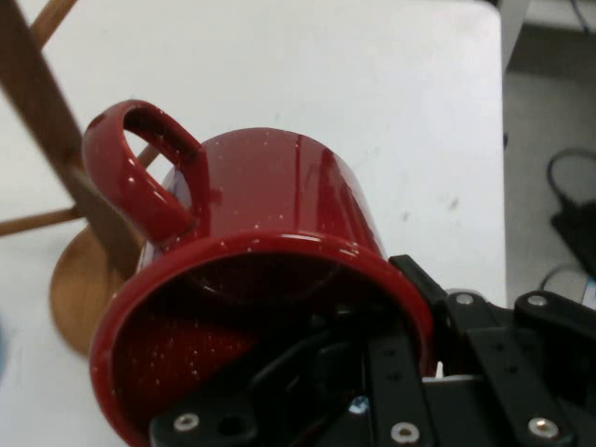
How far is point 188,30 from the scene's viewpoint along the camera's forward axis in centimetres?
64.7

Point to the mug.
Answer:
(280, 232)

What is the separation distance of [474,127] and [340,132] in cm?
13.2

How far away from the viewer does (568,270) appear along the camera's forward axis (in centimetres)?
112.3

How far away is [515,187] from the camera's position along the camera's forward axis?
122.9 cm

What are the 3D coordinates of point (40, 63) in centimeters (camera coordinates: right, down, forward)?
(-11.2, -7.0, 25.1)

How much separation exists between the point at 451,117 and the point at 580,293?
688 mm

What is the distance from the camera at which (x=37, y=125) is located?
27.7 centimetres

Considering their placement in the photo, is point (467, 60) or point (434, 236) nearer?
point (434, 236)

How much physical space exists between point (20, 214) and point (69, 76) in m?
0.171

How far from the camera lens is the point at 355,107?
0.584 metres

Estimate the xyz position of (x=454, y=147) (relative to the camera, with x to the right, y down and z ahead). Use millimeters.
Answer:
(151, -73, 555)

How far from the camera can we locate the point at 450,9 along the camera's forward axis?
65.7cm

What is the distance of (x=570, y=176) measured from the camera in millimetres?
1233

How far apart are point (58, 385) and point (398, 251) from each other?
295 millimetres

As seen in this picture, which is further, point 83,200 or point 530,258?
point 530,258

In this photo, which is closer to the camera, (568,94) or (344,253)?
(344,253)

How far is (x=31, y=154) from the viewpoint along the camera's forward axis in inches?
22.16
